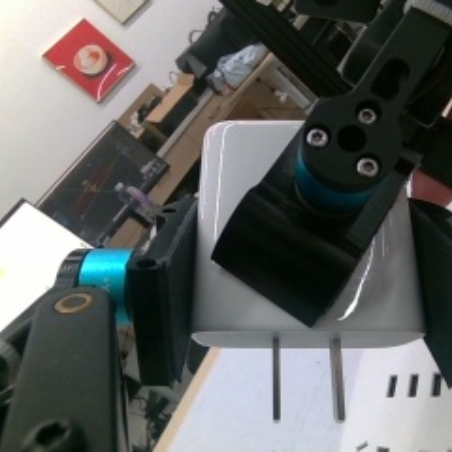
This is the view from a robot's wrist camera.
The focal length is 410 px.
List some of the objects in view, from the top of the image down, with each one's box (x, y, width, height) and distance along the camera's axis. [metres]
1. red poster: [43, 19, 91, 83]; 2.987 m
2. cardboard box: [145, 73, 49, 51]; 3.012 m
3. cardboard box: [117, 83, 47, 45]; 3.170 m
4. black monitor: [38, 121, 130, 126]; 1.734 m

